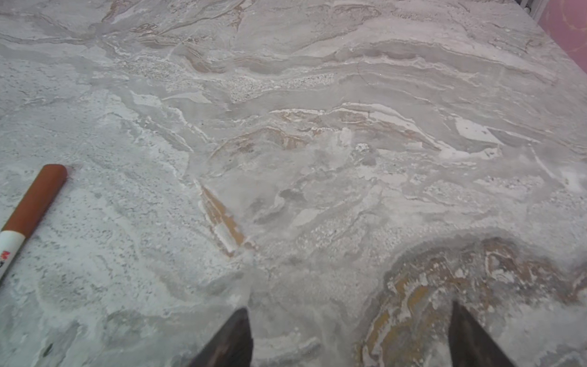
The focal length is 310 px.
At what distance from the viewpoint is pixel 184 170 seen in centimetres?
22.2

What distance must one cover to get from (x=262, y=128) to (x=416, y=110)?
12.2 cm

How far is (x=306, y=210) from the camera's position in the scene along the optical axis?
7.70 inches

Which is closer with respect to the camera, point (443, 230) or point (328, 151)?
point (443, 230)

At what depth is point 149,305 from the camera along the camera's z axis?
0.175 meters

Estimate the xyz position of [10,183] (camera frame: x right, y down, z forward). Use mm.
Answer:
(-170, -2, 228)

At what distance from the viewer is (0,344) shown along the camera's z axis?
174 mm

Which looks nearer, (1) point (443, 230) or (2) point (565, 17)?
(1) point (443, 230)

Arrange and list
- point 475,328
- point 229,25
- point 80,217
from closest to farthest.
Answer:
point 475,328 → point 80,217 → point 229,25

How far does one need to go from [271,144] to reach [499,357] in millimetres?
182

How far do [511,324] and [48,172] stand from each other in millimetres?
269

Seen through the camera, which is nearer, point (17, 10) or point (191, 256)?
point (191, 256)

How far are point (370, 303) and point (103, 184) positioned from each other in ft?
0.578

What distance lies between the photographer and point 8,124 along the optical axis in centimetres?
26.1

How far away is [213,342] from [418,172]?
161 mm

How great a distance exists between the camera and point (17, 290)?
0.614ft

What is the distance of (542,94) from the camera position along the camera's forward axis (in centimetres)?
23.5

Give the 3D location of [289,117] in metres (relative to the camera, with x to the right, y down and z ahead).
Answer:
(-0.002, -0.049, 0.244)

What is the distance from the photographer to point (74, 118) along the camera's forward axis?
26.0 centimetres

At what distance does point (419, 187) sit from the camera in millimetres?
196

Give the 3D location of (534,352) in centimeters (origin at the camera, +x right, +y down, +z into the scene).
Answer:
(11.4, 7.4, 13.9)

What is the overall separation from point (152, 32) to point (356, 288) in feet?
0.994

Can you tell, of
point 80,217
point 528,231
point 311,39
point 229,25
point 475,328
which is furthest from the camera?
point 229,25
